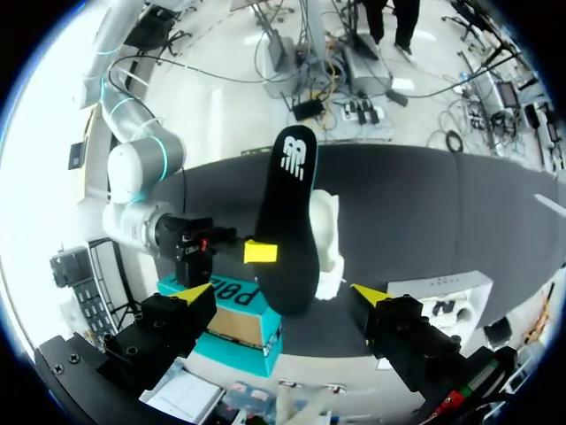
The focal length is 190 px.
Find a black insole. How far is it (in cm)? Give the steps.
Location: (287, 282)
Endpoints: (257, 220), (309, 220)
Size in the image = 309 - 257 = 52 px
Physical size ≈ 6.5 cm
Depth = focal length * physical size / size in the image = 190 * 6.5 / 52 = 23.8 cm
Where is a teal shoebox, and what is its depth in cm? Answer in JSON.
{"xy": [242, 338], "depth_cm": 61.2}
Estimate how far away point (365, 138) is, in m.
1.004
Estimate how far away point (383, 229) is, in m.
0.446
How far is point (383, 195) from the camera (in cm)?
43.7
